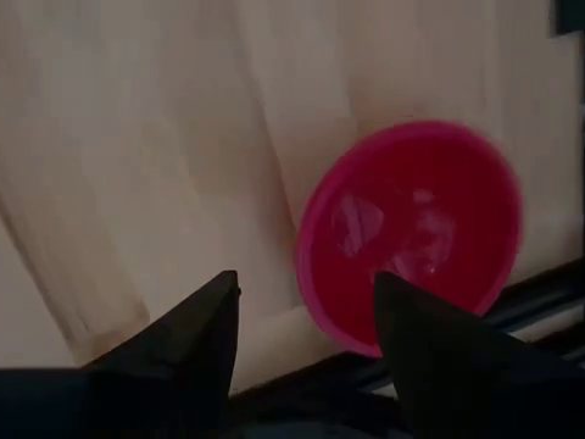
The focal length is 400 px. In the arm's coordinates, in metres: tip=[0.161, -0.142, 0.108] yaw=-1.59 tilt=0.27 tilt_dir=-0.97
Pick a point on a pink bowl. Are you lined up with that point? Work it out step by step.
Pink bowl: pixel (411, 233)
Where the gripper would land: (250, 216)
Error right in the image ≈ 0.097 m
Error up in the image ≈ -0.013 m
Image right, in the arm's axes = (cos(yaw), sin(yaw)) = (cos(-1.59), sin(-1.59)) = (-0.019, -1.000)
Image up, in the arm's axes = (-sin(yaw), cos(yaw)) = (1.000, -0.019)
Move = error right · image right + error up · image up = 0.097 · (-0.019, -1.000) + (-0.013) · (1.000, -0.019) = (-0.015, -0.097) m
Goal = tip + move = (0.161, -0.142) + (-0.015, -0.097) = (0.146, -0.239) m
Length of the move = √((-0.015)² + (-0.097)²) = 0.098 m
Lined up (within 0.02 m)? 0.098 ≥ 0.02, so no
